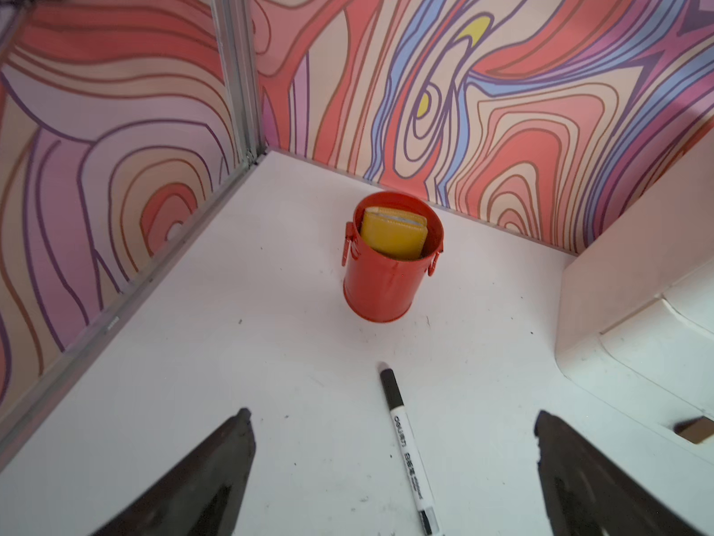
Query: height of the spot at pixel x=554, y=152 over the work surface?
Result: 12.3 cm
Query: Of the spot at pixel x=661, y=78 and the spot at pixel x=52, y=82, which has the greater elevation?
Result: the spot at pixel x=661, y=78
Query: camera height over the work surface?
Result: 31.9 cm
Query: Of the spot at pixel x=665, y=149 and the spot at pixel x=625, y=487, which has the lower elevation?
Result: the spot at pixel x=665, y=149
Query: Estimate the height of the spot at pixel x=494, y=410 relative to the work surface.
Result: 0.0 cm
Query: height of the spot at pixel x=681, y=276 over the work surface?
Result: 17.1 cm
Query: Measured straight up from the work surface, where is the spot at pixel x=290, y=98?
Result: 7.3 cm
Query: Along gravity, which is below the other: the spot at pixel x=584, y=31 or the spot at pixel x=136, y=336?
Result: the spot at pixel x=136, y=336
